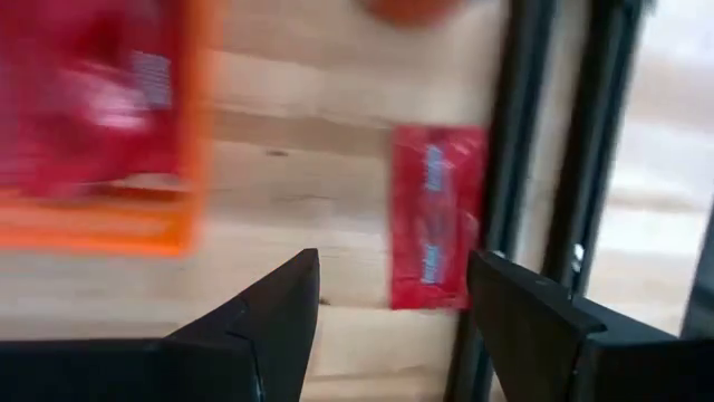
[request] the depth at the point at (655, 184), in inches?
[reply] It's about 9.5 in away.
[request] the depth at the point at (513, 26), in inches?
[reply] It's about 8.3 in away.
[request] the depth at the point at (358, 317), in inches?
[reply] It's about 8.8 in away.
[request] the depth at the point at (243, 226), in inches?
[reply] It's about 7.9 in away.
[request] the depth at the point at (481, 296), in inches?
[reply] It's about 3.8 in away.
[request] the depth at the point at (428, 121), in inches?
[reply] It's about 8.3 in away.
